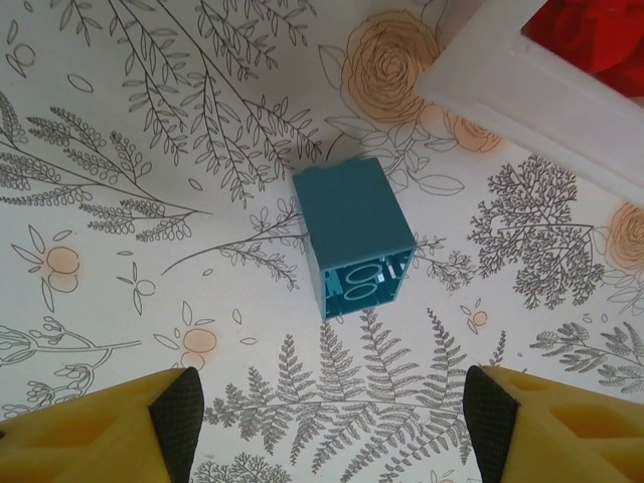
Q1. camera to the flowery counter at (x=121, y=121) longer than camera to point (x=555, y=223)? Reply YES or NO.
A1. NO

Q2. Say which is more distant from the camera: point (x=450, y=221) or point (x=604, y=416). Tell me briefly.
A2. That would be point (x=450, y=221).

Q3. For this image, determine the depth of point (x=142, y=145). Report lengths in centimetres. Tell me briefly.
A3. It's roughly 13.5 centimeters from the lens.

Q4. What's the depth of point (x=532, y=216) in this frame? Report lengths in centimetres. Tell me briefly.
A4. Roughly 17.4 centimeters from the viewpoint.

